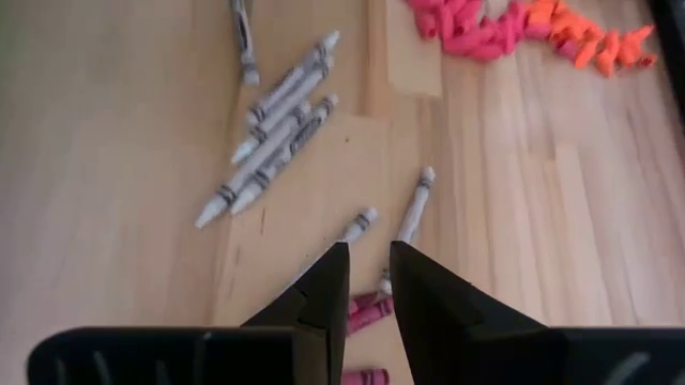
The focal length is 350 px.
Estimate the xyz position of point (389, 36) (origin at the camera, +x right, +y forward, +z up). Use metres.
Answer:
(0.034, 0.244, 0.112)

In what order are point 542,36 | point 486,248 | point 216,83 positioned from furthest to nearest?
point 542,36, point 486,248, point 216,83

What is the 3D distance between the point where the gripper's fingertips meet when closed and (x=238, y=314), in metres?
0.092

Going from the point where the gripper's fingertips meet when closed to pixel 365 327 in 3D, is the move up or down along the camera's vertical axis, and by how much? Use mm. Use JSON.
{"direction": "down", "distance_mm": 51}

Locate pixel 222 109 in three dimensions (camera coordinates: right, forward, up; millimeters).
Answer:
(-66, 193, 48)

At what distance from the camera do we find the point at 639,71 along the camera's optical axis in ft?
1.048

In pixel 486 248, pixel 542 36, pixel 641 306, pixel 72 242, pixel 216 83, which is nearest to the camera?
pixel 72 242

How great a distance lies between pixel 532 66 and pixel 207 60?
0.813ft

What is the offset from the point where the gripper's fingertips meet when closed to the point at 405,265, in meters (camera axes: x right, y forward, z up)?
(0.005, -0.024, 0.001)

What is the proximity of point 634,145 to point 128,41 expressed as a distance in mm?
379

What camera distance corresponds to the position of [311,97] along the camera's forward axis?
21.3 centimetres

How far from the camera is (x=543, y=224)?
0.776 ft

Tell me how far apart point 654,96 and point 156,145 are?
412mm

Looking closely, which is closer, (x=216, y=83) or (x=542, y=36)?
(x=216, y=83)

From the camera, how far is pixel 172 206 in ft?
0.563

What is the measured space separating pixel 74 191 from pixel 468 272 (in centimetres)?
21.3

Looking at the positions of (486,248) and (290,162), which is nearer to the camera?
(290,162)

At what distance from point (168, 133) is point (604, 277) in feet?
0.965

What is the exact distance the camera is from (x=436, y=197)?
21.8cm

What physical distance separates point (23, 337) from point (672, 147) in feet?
1.519

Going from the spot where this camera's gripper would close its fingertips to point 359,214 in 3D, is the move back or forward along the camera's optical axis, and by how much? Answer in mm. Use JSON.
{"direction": "forward", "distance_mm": 87}

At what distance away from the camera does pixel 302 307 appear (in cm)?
6.4

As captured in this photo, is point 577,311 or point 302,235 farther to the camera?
point 577,311

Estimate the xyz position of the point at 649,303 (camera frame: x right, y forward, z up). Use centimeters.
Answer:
(21.9, 24.4, -7.7)

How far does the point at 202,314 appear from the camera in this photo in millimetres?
162

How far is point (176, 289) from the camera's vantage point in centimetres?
16.2

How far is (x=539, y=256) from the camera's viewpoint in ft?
0.750
